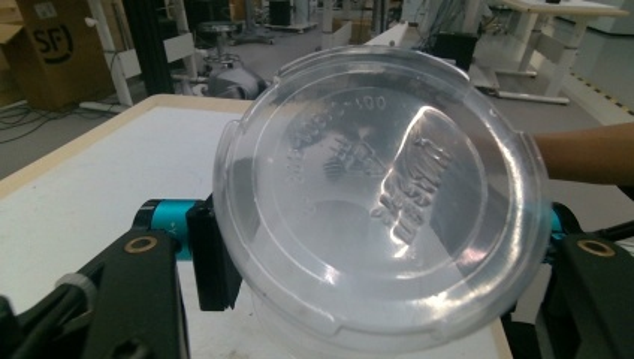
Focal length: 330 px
The z-distance from the camera to the spot at pixel (108, 48) is 1.866m.
The picture puts the spot at pixel (453, 232) at a depth of 0.079m.
The camera sees the spot at pixel (102, 145) at a depth of 0.470m.
